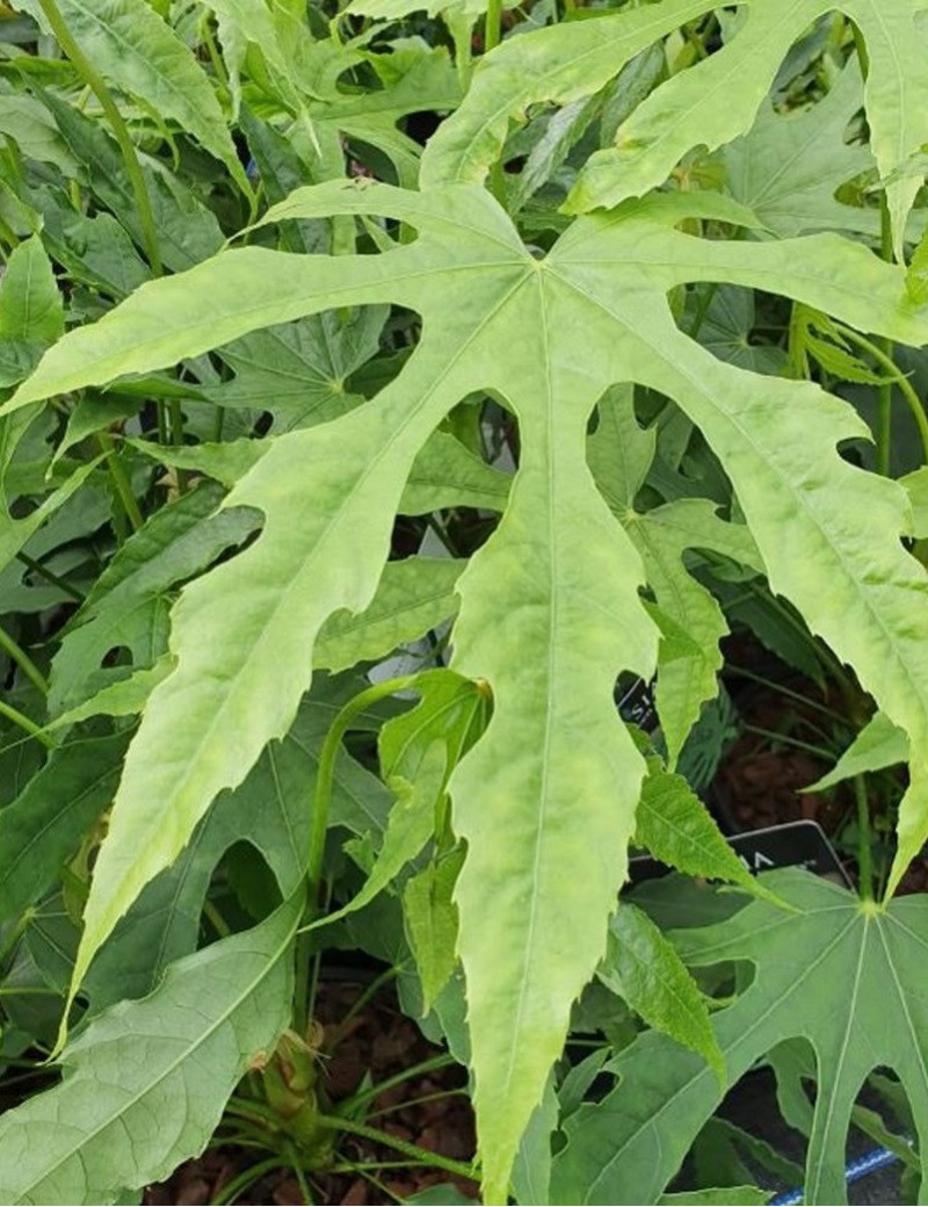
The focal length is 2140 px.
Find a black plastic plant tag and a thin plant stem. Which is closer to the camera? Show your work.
Black plastic plant tag: pixel (767, 852), depth ≈ 92.9 cm
Thin plant stem: pixel (323, 829), depth ≈ 74.9 cm
Comparison: 74.9 < 92.9
Answer: thin plant stem
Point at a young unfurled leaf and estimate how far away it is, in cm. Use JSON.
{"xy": [419, 772], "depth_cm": 70.0}
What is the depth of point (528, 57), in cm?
74.4
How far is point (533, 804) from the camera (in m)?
0.615
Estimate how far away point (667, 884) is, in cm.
95.6
